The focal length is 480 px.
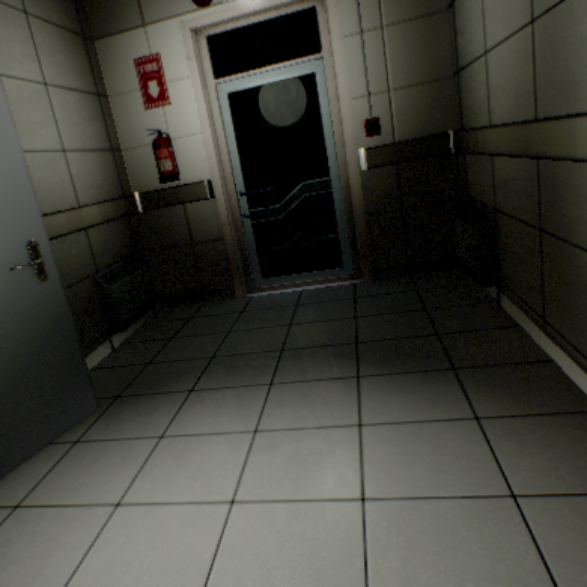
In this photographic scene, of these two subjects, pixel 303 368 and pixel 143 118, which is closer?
pixel 303 368

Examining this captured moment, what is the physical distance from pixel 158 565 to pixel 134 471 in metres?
0.62

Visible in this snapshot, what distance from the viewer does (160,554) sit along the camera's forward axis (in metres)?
1.65

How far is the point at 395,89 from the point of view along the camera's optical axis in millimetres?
4147

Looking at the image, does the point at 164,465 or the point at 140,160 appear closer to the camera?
the point at 164,465

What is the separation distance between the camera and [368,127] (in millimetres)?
4213

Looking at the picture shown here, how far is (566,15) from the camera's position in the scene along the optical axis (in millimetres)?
2016

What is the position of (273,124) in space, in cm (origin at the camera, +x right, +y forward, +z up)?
(-21, 447, 157)

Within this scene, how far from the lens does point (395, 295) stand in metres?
4.06

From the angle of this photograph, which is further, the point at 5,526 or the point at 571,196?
the point at 571,196

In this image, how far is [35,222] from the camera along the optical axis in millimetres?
2431

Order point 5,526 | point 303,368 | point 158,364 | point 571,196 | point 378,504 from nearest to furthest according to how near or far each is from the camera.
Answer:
point 378,504 → point 5,526 → point 571,196 → point 303,368 → point 158,364

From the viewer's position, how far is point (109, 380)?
10.7 feet

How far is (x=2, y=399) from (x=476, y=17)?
3576 mm

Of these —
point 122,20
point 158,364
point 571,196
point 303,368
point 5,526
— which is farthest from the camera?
point 122,20

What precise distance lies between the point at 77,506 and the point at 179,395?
97 cm

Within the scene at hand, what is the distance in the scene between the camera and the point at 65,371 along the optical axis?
8.41 feet

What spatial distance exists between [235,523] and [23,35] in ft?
11.5

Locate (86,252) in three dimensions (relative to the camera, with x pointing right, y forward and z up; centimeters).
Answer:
(-167, 369, 33)

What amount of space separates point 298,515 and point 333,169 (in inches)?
134

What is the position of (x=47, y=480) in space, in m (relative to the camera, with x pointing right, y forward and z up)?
(-1.18, 2.17, -0.89)

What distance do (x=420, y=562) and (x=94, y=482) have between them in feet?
4.69

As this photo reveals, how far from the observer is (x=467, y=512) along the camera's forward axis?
1678 millimetres
